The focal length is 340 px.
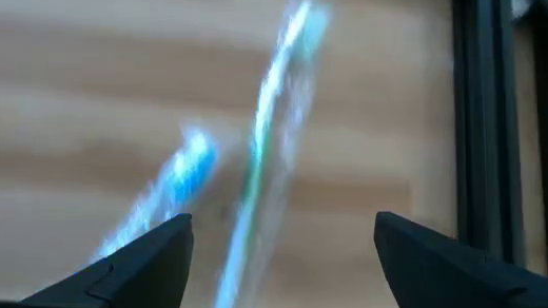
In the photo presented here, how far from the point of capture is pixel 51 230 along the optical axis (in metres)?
0.14

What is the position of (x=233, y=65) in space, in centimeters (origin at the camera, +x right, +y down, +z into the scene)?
(-2.0, -4.3, 16.6)

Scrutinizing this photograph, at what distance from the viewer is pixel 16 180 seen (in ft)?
0.45

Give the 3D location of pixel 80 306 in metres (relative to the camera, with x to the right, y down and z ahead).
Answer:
(-0.030, 0.024, 0.050)

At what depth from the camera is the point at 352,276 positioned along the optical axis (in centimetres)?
16.2

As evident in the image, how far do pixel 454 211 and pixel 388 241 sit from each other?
0.10 m

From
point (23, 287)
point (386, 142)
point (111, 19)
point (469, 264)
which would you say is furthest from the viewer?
point (386, 142)

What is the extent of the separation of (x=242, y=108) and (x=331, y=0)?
0.08 m

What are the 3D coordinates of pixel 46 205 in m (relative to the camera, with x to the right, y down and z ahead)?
(-0.096, 0.021, 0.137)

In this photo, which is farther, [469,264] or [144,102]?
[144,102]

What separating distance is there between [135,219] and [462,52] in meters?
0.19

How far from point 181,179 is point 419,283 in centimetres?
10.4

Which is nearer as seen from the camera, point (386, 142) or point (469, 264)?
point (469, 264)

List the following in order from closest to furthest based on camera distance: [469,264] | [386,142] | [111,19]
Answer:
[469,264] < [111,19] < [386,142]

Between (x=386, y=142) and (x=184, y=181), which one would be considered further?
(x=386, y=142)

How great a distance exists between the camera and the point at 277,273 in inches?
6.07

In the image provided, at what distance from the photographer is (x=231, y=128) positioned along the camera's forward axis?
0.16m

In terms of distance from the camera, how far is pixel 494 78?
184 millimetres

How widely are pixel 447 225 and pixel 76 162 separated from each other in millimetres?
181

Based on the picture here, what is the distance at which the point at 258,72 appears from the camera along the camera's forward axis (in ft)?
0.55

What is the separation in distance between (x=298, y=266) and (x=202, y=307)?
0.153ft

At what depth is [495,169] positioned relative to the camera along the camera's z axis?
6.85 inches

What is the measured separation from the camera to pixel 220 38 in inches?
6.56
